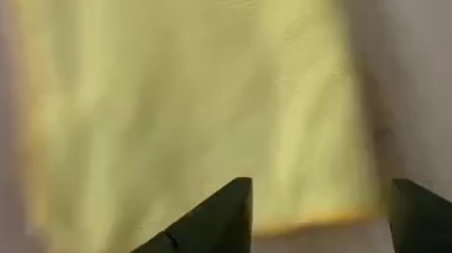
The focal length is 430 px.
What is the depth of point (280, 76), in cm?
18.4
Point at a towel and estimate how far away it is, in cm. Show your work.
Position in the image: (179, 55)
Opposite edges: (22, 79), (348, 43)
Span in pixels = sqrt((348 - 22)**2 + (79 - 43)**2) = 328 px
True span ~ 14.6 cm
Depth = focal length * true span / span in pixels = 430 * 14.6 / 328 = 19.1 cm
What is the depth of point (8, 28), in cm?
19.5
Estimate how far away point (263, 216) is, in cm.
18.1
